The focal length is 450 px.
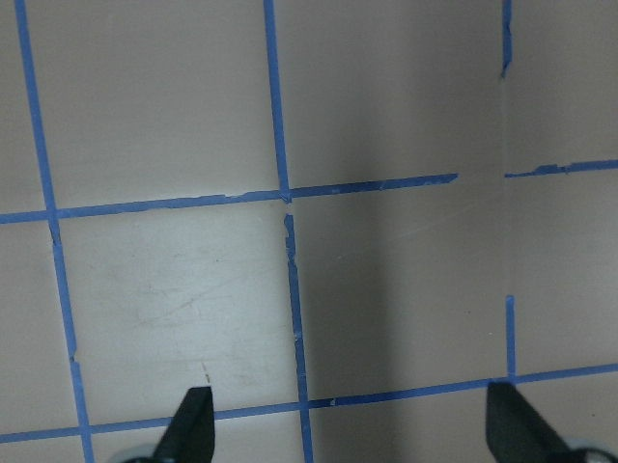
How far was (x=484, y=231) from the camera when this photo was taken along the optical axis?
19.53 inches

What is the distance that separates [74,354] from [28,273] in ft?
0.32

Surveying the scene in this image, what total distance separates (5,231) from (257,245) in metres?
0.26

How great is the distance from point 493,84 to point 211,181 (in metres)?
0.32

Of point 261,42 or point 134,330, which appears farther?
point 134,330

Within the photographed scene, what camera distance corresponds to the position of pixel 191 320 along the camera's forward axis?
0.49m

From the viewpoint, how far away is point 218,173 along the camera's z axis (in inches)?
18.39

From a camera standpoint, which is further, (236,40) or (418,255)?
(418,255)

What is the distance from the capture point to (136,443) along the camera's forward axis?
1.641 ft

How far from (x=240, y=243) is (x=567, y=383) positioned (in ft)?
1.37

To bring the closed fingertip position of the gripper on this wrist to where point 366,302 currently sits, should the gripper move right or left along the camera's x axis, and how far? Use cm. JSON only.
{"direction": "right", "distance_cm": 4.8}

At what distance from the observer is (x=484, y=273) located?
50.3 centimetres

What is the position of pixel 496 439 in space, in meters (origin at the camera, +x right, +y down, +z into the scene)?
(0.057, 0.063, 0.137)

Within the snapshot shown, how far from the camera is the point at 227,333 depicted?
491 mm

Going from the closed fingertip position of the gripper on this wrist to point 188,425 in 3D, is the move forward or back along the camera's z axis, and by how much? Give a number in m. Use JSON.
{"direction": "back", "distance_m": 0.040}

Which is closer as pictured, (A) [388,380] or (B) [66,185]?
(B) [66,185]

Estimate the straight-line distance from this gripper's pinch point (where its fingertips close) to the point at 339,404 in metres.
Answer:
0.38

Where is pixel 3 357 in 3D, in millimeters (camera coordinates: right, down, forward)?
(-330, 133, 477)

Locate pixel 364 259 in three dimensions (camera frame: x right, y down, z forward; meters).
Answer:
(0.058, 0.029, 0.491)

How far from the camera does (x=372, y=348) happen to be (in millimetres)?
505

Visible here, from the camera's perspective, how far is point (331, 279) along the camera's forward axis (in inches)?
19.33

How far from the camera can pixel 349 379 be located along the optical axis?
1.667 feet

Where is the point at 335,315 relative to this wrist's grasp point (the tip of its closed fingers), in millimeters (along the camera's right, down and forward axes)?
(14, 34, 337)

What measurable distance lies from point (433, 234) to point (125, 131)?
0.34m

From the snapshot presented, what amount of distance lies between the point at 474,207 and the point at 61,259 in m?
0.45
